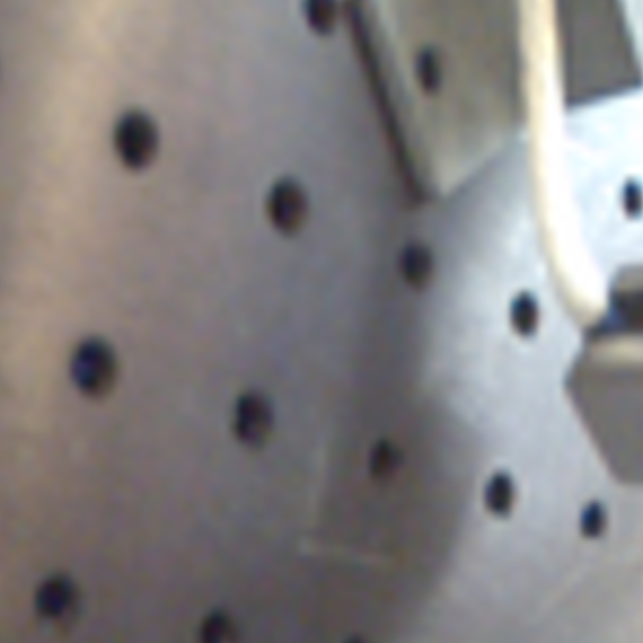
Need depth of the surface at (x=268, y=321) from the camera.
Roughly 13.8 cm.

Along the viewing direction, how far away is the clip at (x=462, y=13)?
Roughly 15.3 cm.

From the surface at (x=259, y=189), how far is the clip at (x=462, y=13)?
Roughly 4.4 cm.

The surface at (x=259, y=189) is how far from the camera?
Roughly 13.8 cm.

